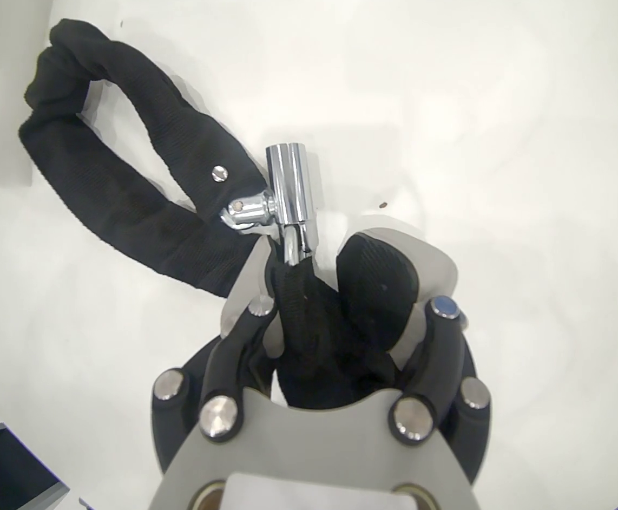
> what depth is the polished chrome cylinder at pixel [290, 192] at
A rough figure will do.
Approximately 103 mm.
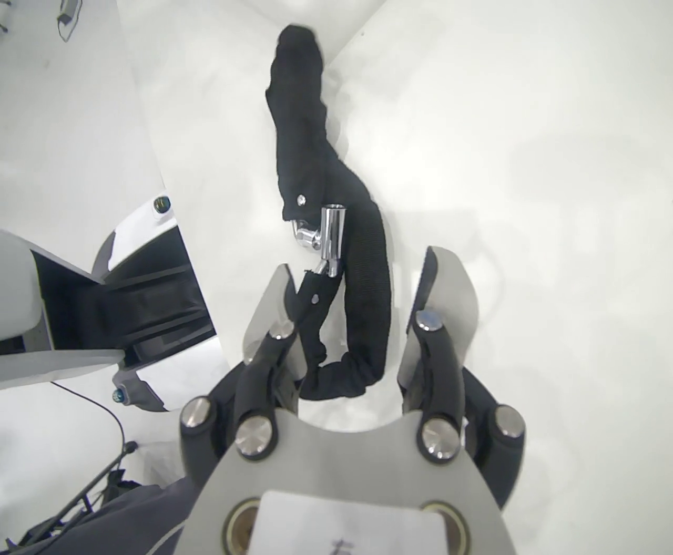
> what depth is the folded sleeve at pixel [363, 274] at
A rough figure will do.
Approximately 161 mm.
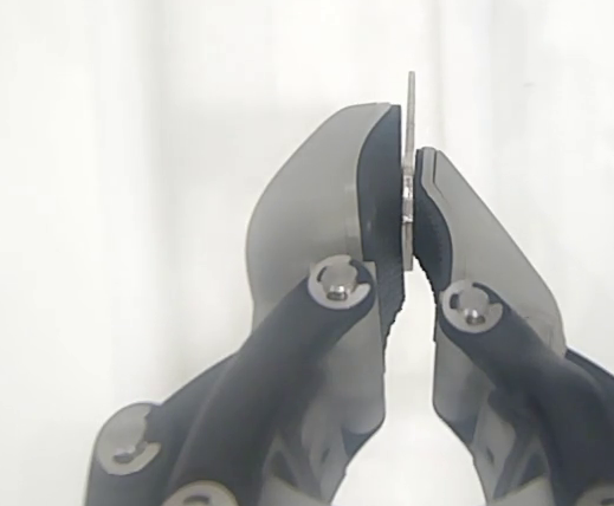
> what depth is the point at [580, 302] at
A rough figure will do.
Approximately 273 mm.
